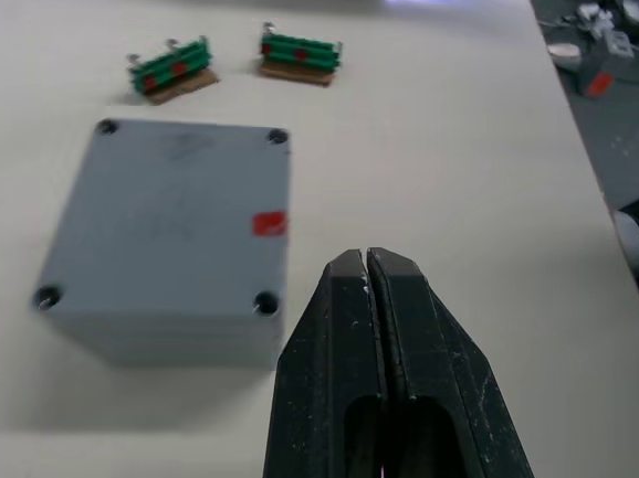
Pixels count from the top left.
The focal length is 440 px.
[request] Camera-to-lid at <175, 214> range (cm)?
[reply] 13.9
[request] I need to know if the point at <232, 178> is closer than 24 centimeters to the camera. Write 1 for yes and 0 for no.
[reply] 1
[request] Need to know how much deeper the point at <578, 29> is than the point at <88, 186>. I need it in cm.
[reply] 119.2
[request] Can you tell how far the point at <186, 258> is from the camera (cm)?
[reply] 13.1
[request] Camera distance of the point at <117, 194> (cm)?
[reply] 14.0
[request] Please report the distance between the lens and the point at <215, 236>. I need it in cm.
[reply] 13.6
